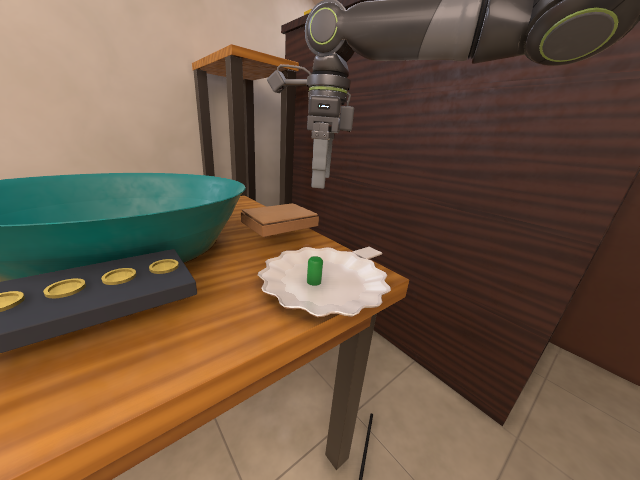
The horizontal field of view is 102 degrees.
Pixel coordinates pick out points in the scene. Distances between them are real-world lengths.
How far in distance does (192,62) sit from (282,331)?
188.8 centimetres

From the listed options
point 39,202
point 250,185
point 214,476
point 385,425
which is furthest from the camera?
point 250,185

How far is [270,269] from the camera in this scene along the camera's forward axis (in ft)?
1.865

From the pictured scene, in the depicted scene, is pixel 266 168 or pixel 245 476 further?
pixel 266 168

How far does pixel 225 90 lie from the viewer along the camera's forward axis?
1.789 meters

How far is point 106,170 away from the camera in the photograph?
1.535 metres

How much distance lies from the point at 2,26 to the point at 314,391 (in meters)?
2.120

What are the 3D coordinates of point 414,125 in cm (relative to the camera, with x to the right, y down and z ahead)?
(39.9, -48.4, 109.4)

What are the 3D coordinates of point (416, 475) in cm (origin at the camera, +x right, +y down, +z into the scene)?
(32.6, 79.4, 87.4)

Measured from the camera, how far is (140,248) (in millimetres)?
464

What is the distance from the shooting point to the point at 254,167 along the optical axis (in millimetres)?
1995

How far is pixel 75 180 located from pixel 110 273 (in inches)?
17.81

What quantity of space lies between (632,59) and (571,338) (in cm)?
143.6

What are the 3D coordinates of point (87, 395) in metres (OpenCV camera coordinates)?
(-0.270, 0.181, 0.301)

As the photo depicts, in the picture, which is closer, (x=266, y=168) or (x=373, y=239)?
(x=373, y=239)

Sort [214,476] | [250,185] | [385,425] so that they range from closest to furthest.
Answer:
[214,476]
[385,425]
[250,185]

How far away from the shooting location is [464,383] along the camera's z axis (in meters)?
1.140

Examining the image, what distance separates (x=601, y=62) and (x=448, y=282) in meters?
0.798

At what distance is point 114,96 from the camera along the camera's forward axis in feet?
4.756

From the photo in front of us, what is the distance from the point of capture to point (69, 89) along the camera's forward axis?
4.381 ft

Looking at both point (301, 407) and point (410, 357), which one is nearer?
point (301, 407)

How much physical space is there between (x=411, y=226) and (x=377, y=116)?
21.40 inches

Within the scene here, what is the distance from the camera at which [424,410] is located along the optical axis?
1087 millimetres
